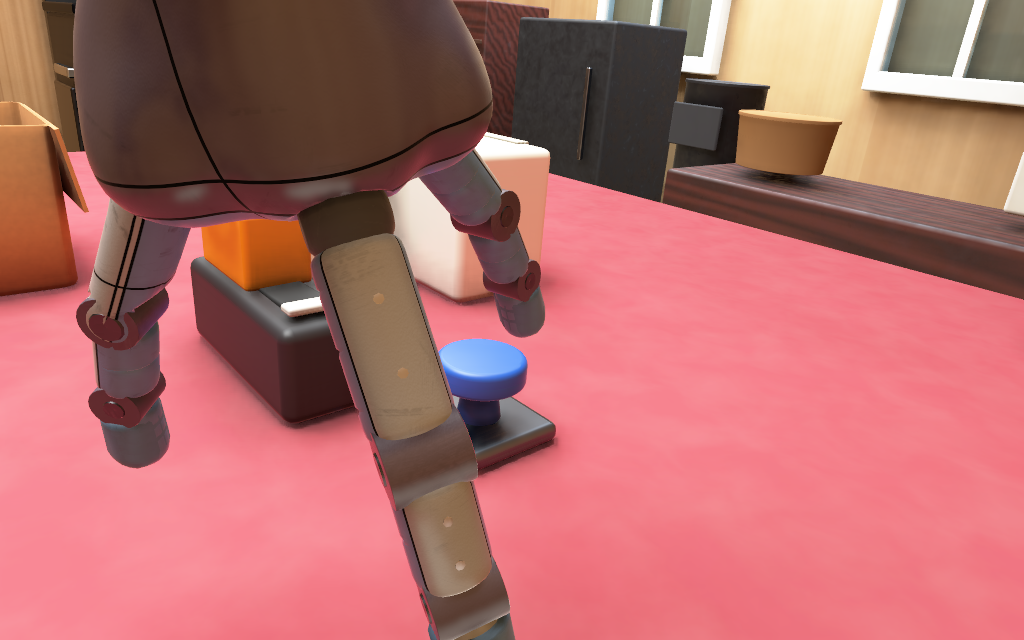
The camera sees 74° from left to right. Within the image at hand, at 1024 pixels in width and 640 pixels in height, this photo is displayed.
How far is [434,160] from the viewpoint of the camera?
0.480 ft

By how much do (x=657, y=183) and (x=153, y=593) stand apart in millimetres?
2914

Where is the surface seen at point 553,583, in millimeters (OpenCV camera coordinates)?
(18, 113, 293)

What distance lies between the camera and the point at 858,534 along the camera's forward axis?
0.340 metres

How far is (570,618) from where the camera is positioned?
276 mm

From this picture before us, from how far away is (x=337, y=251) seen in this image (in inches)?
5.11

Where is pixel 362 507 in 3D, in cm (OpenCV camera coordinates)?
(-7.2, 9.1, 33.0)

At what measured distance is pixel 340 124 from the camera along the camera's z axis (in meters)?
0.122

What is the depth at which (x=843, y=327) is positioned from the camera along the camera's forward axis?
0.611 m

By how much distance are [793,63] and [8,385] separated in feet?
9.554

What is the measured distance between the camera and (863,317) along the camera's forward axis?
64.0 centimetres

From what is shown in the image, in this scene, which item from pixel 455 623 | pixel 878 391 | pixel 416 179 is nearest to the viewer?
pixel 455 623

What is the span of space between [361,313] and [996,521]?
1.245 ft

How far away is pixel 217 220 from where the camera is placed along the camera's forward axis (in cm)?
13.6

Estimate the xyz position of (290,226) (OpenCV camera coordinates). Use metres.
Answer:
(-0.137, -0.058, 0.421)

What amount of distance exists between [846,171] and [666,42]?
86.7 centimetres

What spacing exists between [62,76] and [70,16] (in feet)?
1.402

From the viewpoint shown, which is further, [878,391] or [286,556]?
[878,391]

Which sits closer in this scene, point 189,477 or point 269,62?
point 269,62

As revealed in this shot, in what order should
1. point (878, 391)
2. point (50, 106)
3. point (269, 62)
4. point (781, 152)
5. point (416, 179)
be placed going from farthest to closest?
point (50, 106) → point (781, 152) → point (416, 179) → point (878, 391) → point (269, 62)

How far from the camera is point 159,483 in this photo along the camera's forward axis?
335 mm

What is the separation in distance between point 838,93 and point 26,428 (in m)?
2.857
